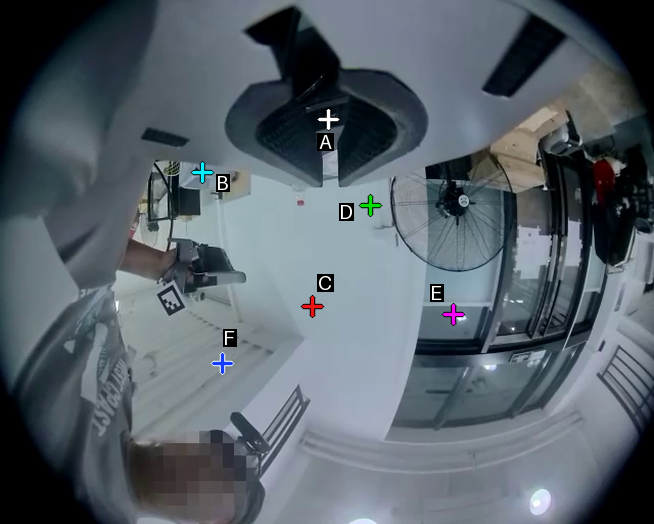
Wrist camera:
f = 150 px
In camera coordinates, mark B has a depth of 3.8 feet.
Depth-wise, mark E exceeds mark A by 3.1 feet.
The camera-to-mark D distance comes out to 3.7 feet.
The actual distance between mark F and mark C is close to 4.6 feet.
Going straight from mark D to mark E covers 4.8 feet.
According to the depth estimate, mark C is 4.9 feet from the camera.
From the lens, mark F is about 4.8 feet away.
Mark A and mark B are 5.0 feet apart.
